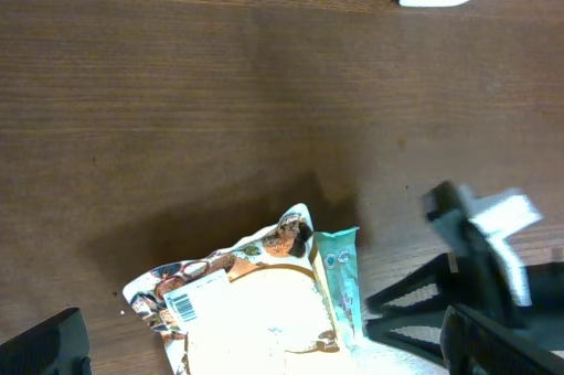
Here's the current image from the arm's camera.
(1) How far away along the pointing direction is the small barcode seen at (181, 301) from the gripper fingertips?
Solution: Approx. 131 millimetres.
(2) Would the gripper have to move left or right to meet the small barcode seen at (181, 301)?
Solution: Left, I think.
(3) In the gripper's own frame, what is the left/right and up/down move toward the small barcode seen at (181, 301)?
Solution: Go 61 millimetres to the left and 108 millimetres down.
